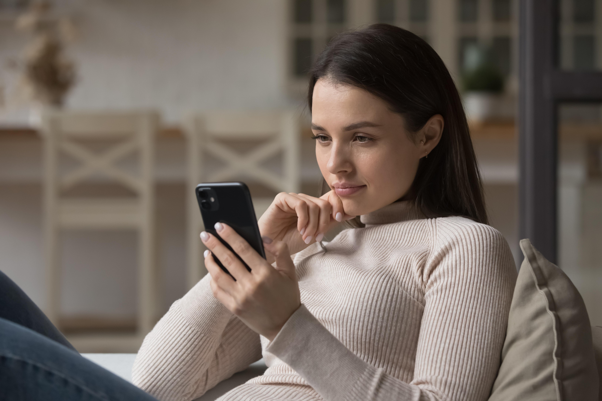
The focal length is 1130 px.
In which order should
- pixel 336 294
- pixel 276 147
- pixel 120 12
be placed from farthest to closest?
1. pixel 120 12
2. pixel 276 147
3. pixel 336 294

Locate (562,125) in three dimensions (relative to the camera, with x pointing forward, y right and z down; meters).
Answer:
(3.60, 0.84, -0.24)

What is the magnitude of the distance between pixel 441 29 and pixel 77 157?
9.07ft

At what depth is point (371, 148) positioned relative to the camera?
5.17ft

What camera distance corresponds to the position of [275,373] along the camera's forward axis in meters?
1.58

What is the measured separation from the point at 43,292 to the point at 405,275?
543 centimetres

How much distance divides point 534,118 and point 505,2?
3337 mm

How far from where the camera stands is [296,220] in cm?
184

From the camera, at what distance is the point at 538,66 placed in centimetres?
356

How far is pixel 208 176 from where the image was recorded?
17.1ft

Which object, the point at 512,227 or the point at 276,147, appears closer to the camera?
the point at 276,147

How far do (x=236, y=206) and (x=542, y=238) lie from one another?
239 cm

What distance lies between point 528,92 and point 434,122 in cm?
198

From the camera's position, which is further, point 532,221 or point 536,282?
point 532,221

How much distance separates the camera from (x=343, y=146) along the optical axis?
1588 millimetres

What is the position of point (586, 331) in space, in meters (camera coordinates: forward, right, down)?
(1.29, 0.33, 0.15)

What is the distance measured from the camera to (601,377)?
1.35 meters

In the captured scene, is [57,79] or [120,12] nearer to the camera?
[57,79]

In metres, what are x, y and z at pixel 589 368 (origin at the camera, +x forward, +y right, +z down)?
(1.26, 0.32, 0.19)

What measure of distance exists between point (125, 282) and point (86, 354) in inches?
182

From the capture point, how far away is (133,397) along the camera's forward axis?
3.72 ft

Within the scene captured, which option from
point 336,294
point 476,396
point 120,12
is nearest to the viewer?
point 476,396

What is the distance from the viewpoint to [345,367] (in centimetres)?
122
